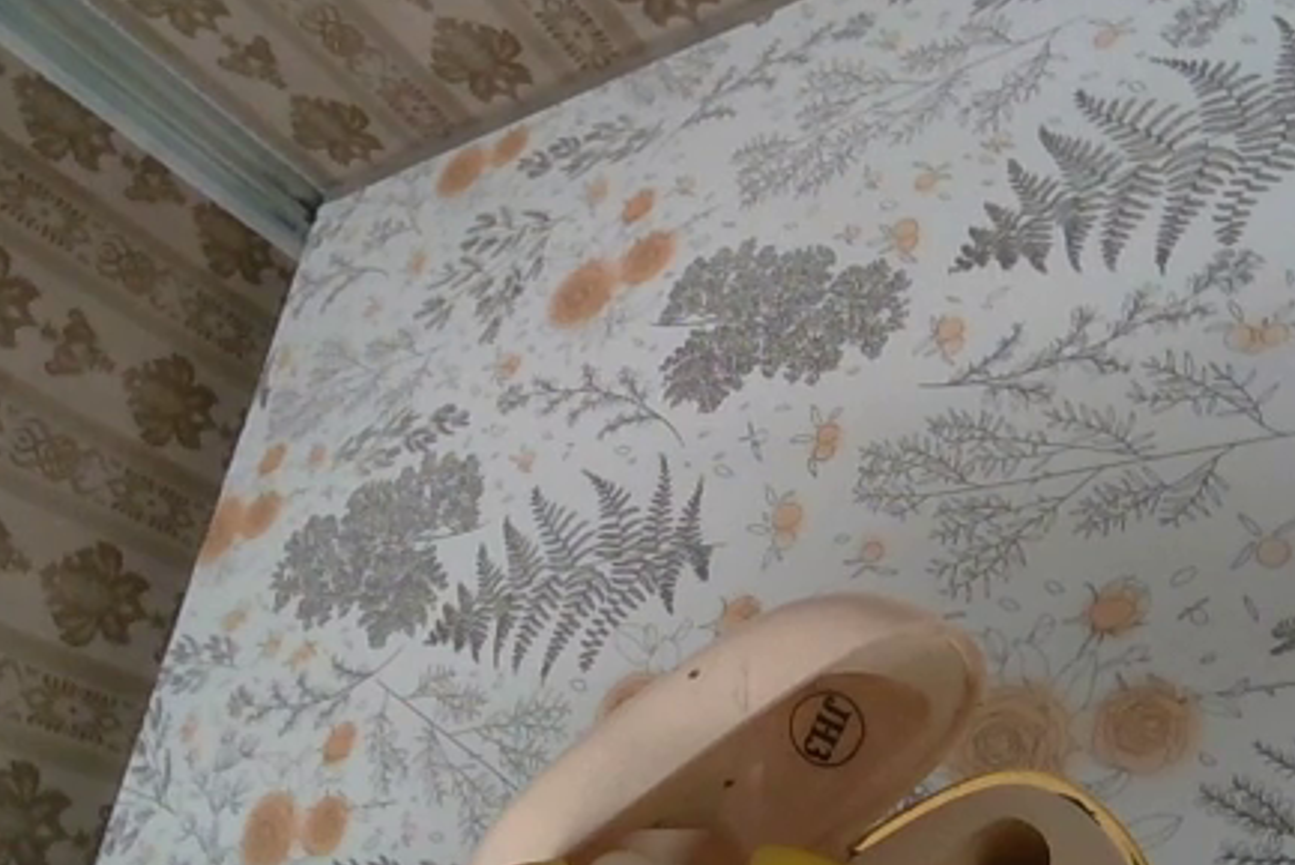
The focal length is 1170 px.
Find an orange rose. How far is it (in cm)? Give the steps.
Pixel: (1143, 725)
Endpoints: (1096, 727), (1200, 727)
Apparent size = 1200 - 1096 = 104 px
Real size ~ 2.9 cm
Distance = focal length * real size / apparent size = 1170 * 2.9 / 104 = 32.6 cm
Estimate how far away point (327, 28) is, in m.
0.736
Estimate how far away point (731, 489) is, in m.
0.483
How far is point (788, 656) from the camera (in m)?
0.094
